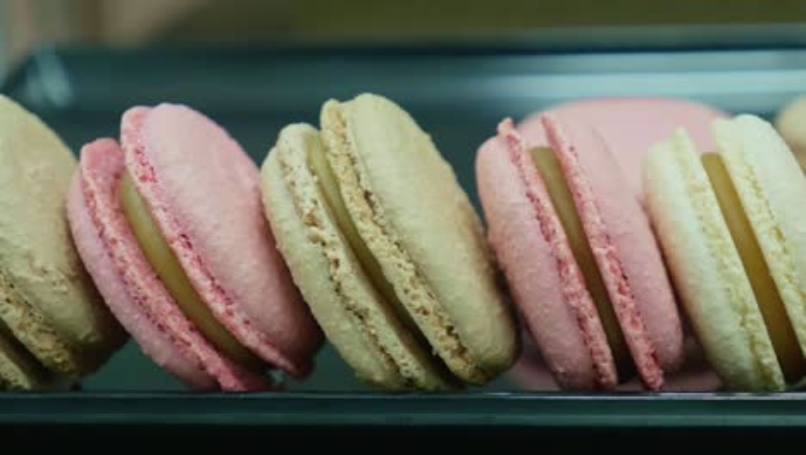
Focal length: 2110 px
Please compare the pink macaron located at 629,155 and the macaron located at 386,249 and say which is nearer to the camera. The macaron, I think.
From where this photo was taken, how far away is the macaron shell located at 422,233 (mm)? The camera is 281 mm from the macaron shell located at 422,233.
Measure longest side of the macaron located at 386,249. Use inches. I make the macaron located at 386,249 about 1.6 in.
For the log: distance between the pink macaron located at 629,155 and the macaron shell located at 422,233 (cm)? Estimated: 7.7 cm.
